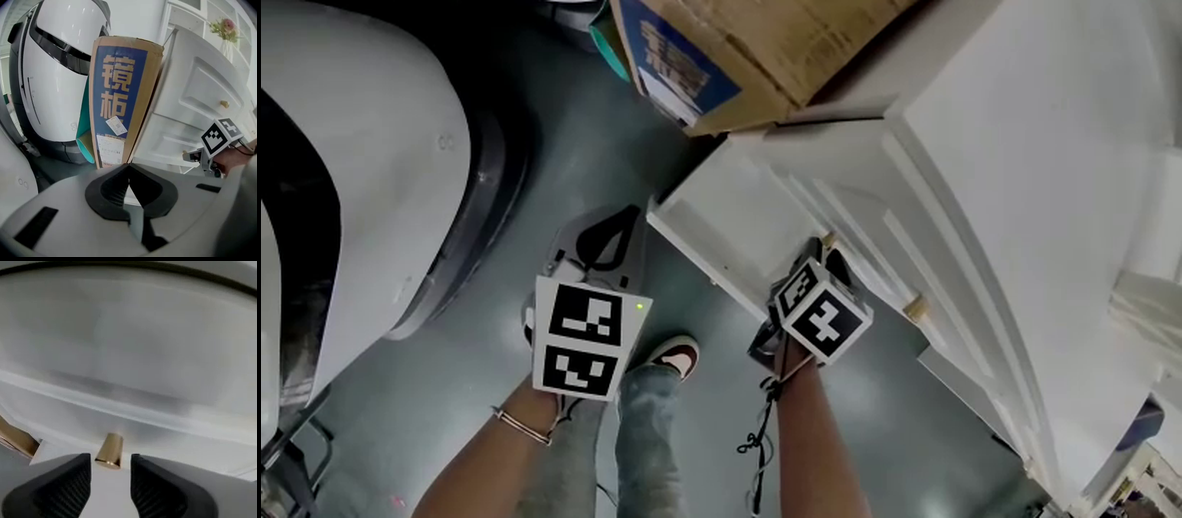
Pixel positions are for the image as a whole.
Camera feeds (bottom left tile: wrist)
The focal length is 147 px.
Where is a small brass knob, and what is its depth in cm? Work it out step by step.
Position in the image: (110, 449)
Edges: (107, 467), (111, 432)
Size in the image = √((111 - 107)² + (467 - 432)²) = 35 px
Physical size ≈ 2.8 cm
Depth = focal length · physical size / size in the image = 147 · 2.8 / 35 = 11.8 cm
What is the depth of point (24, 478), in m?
0.06
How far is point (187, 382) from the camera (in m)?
0.07
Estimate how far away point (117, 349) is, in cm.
6.7
